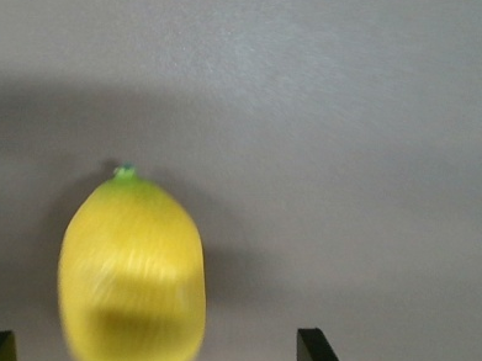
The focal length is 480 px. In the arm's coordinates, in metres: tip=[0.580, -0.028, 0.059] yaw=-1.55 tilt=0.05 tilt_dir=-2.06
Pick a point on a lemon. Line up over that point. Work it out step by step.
Lemon: pixel (130, 270)
Going straight down, the gripper lands at: (158, 317)
Gap right in the image: about -0.011 m
Gap up in the image: about 0.018 m
Image right, in the arm's axes = (cos(yaw), sin(yaw)) = (cos(-1.55), sin(-1.55)) = (0.021, -1.000)
Image up, in the arm's axes = (-sin(yaw), cos(yaw)) = (1.000, 0.021)
Move = gap right * image right + gap up * image up = -0.011 * (0.021, -1.000) + 0.018 * (1.000, 0.021) = (0.018, 0.011) m
New position = tip + move = (0.580, -0.028) + (0.018, 0.011) = (0.598, -0.017) m
Length of the move = sqrt(0.018^2 + 0.011^2) = 0.021 m
Already lined up (within 0.02 m)? 0.021 >= 0.02, so no
